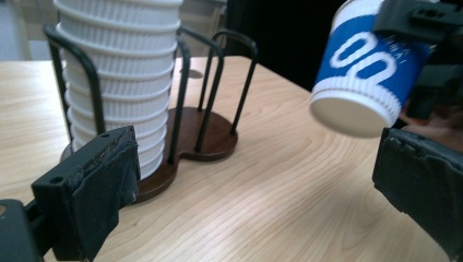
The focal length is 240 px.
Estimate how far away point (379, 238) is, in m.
0.24
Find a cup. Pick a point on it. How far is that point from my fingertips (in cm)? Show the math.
Where the fingertips would meet: at (252, 135), depth ≈ 11.2 cm
Cup: at (371, 62), depth ≈ 15.3 cm
Ahead = object depth - fingertip depth = 15.3 - 11.2 = 4.1 cm
Right of the fingertips ≈ 8.2 cm
Down from the fingertips ≈ -4.6 cm
Distance = sqrt(ahead^2 + right^2 + down^2) = sqrt(4.1^2 + 8.2^2 + (-4.6)^2) = 10.3 cm
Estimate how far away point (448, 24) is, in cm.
14.1
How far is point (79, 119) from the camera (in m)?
0.18
